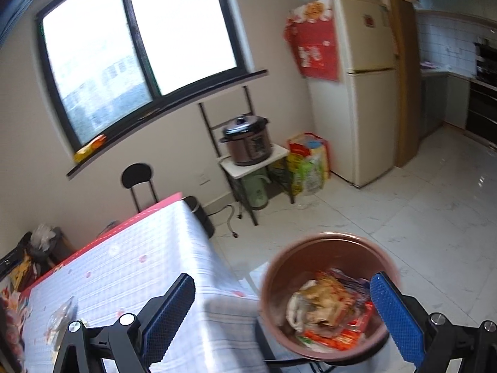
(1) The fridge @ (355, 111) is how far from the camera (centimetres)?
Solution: 116 cm
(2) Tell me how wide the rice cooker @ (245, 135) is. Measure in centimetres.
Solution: 26 cm
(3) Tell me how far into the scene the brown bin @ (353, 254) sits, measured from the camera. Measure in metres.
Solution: 0.43 m
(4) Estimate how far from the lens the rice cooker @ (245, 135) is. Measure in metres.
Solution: 1.14 m
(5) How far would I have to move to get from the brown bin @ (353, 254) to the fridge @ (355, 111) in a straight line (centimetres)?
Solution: 105 cm
